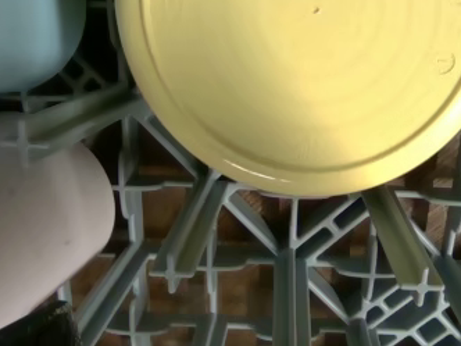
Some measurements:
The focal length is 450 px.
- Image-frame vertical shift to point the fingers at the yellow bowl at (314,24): up
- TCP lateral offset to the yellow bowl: right 0.2 inches
